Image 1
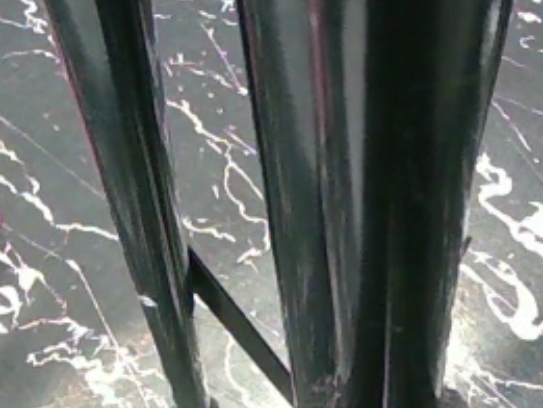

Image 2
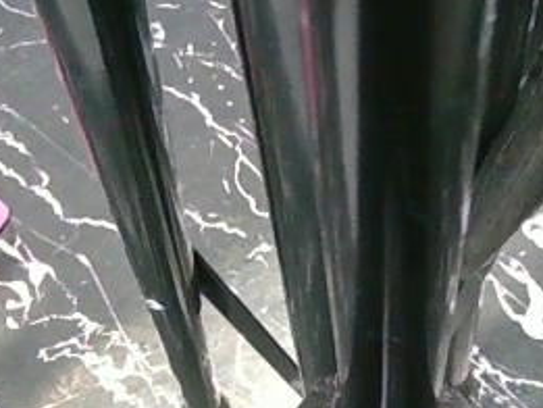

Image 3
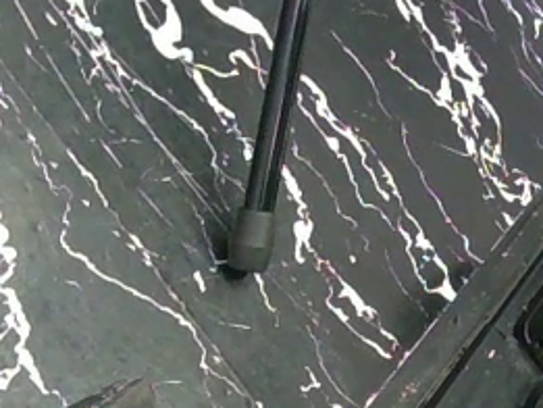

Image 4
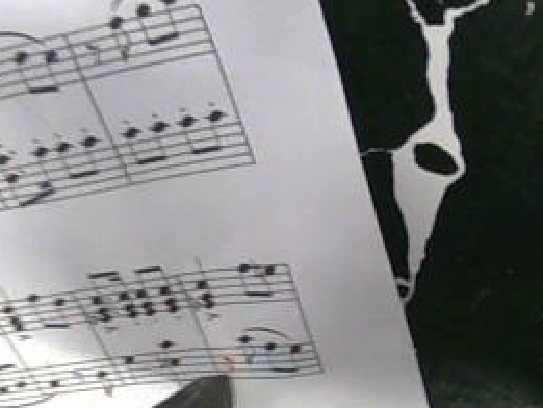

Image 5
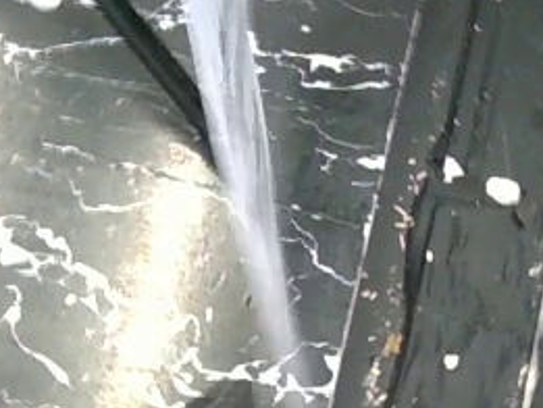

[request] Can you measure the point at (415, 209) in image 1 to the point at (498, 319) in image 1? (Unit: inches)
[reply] roughly 11.3 inches
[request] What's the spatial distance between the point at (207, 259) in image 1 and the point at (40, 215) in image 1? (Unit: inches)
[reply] roughly 3.1 inches
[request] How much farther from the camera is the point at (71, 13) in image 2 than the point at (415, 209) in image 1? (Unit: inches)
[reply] 0.9 inches
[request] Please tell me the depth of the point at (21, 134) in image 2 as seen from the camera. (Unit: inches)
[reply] roughly 15.9 inches
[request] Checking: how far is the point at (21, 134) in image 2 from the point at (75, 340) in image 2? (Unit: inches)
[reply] roughly 4.2 inches
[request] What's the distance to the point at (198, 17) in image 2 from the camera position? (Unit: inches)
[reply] roughly 17.0 inches
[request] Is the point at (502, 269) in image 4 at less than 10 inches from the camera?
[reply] yes
